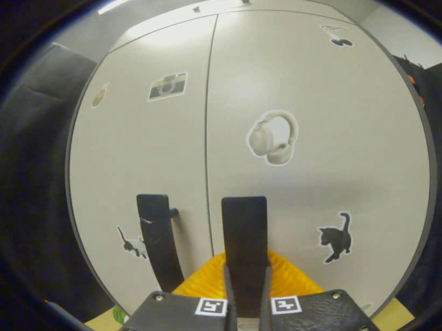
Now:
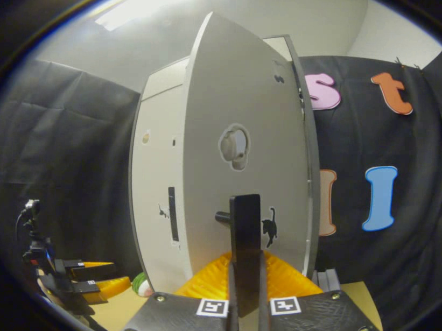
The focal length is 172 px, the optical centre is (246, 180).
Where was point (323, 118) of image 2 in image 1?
hidden
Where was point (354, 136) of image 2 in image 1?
hidden
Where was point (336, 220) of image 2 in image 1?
hidden
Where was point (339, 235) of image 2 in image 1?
hidden
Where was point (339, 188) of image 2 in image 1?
hidden
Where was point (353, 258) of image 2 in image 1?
hidden
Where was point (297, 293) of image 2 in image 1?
on the gripper
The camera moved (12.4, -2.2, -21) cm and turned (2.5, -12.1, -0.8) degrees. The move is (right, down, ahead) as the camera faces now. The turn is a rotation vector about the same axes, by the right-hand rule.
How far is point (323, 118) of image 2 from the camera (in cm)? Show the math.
Same point in image 1: hidden, so can't triangulate
Depth by eye ≈ 61.2 cm
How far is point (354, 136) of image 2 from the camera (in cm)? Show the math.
Same point in image 1: hidden, so can't triangulate
Depth by eye ≈ 56.3 cm
